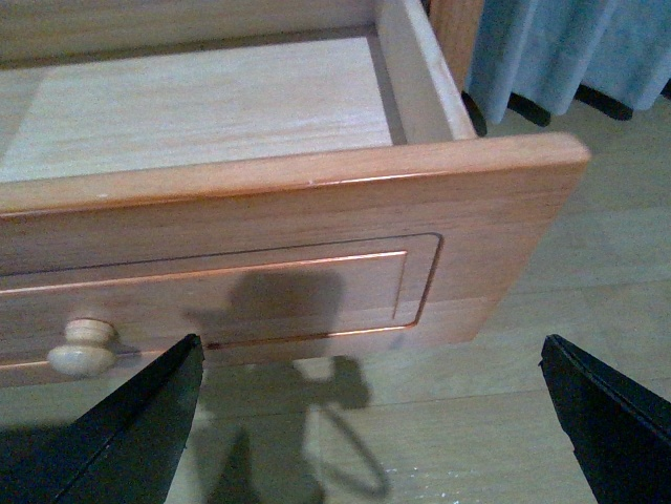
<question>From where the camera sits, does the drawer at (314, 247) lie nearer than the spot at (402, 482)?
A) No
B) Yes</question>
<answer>B</answer>
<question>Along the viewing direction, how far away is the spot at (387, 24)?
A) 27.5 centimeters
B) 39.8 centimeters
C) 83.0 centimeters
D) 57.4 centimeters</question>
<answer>A</answer>
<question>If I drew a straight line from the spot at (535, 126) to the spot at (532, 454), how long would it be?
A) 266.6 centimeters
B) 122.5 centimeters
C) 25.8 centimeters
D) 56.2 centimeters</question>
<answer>D</answer>
